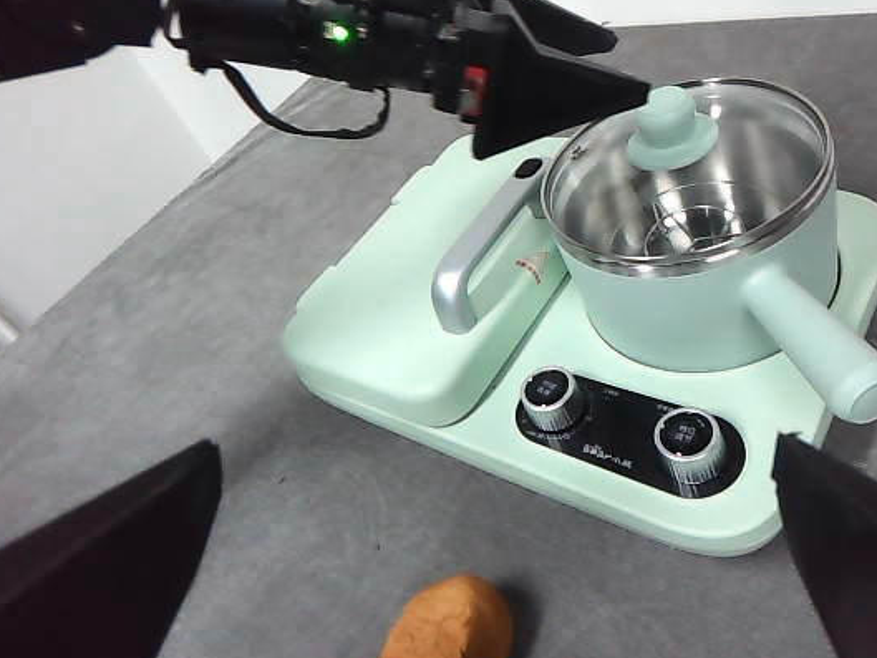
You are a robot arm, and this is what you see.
Question: Drawing a vertical line through the lid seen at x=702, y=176, how many of the long side handle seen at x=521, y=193 and the lid lie strictly to its right in the picture: one or none?
Answer: none

Question: In the horizontal range covered by the long side handle and the lid, is the long side handle at the right or left end?
Answer: left

